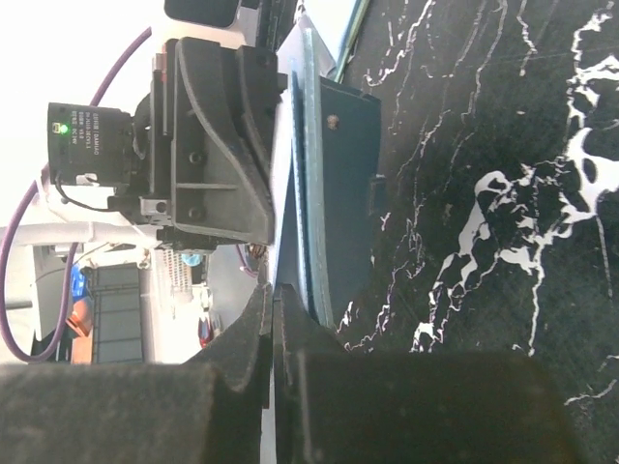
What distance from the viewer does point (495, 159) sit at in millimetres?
213

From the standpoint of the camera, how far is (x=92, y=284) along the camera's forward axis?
9.101ft

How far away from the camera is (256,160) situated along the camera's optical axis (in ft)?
0.639

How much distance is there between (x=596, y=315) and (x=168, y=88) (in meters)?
0.223

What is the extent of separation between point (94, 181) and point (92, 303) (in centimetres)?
276.6

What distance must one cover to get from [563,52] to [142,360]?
268.1cm

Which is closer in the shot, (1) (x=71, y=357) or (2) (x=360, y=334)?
(2) (x=360, y=334)

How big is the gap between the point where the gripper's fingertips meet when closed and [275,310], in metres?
0.029

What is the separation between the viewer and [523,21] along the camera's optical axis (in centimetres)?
19.5

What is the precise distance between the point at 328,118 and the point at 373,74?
0.171 metres

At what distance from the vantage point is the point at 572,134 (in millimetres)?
177

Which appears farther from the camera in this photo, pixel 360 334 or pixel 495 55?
pixel 360 334

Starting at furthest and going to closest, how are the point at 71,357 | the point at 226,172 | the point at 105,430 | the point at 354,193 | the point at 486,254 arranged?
the point at 71,357 > the point at 486,254 > the point at 226,172 > the point at 354,193 > the point at 105,430

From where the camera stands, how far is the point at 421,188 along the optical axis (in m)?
0.267

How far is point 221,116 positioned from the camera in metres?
0.204

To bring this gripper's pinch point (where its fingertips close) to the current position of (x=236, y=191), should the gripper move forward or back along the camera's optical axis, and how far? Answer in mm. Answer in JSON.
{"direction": "forward", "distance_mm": 44}

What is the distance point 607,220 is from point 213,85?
0.183 meters

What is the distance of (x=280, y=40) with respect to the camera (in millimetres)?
481

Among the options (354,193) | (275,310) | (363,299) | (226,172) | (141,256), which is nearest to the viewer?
(275,310)

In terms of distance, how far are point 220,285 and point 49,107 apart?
702mm

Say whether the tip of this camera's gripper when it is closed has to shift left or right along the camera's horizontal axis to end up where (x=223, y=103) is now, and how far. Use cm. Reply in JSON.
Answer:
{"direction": "left", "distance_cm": 3.1}

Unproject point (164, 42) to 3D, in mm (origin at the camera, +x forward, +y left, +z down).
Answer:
(222, 79, -103)

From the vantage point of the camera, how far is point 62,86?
0.685m

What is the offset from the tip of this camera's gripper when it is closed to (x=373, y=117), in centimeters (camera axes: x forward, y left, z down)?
(2.5, -3.8, -6.7)

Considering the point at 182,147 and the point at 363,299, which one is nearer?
the point at 182,147

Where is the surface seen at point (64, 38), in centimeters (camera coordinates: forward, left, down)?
(63.6, 38.8, -30.8)

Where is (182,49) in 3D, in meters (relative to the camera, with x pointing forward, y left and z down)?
(0.210, 0.065, -0.093)
